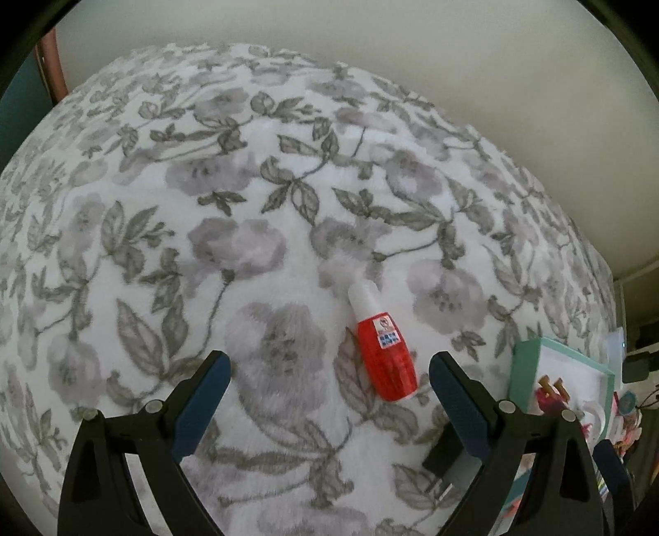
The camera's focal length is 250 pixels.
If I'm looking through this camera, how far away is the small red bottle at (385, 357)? The camera is separated from the small red bottle at (385, 357) by 136 millimetres.
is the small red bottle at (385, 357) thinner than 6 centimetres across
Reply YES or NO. YES.
